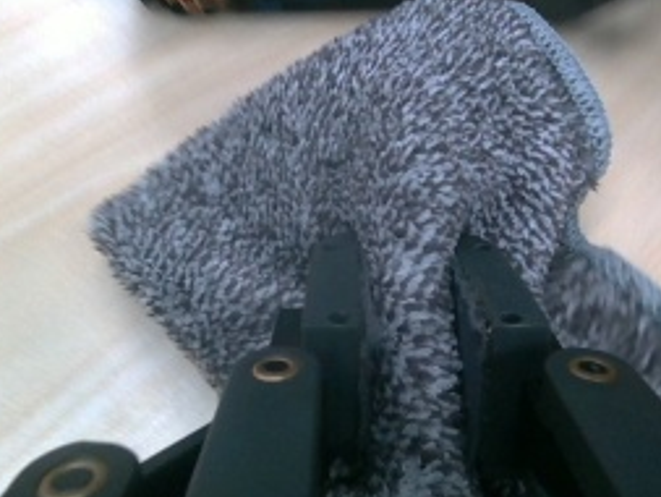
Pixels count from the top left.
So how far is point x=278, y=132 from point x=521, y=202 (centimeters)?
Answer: It comes to 4.5 cm.
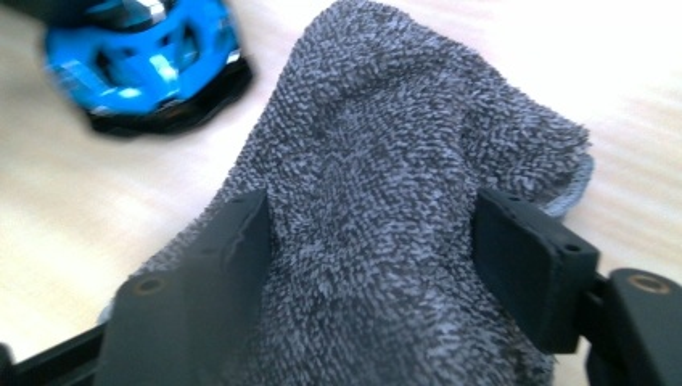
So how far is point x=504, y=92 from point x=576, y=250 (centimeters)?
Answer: It comes to 6.2 cm.
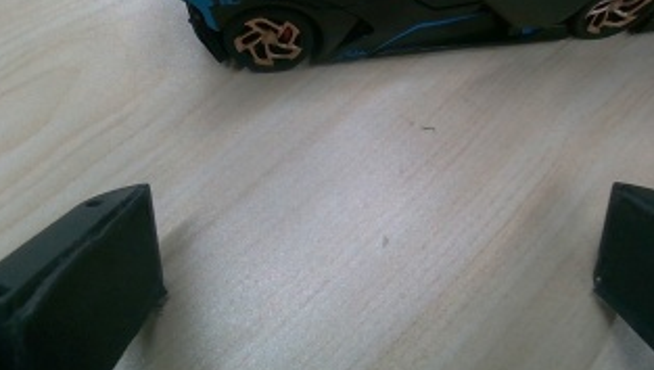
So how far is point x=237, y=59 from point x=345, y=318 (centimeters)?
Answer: It comes to 6.9 cm.
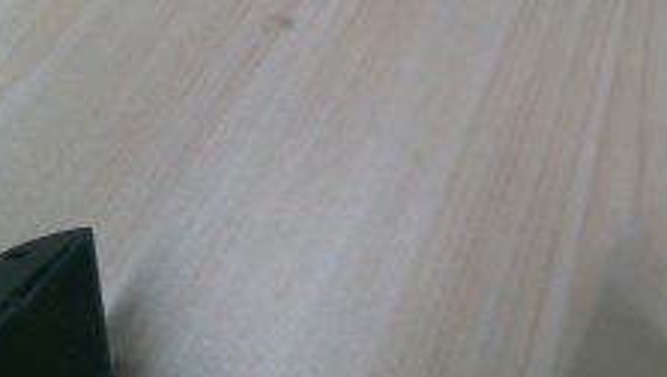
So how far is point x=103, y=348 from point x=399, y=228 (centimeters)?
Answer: It comes to 5.0 cm.
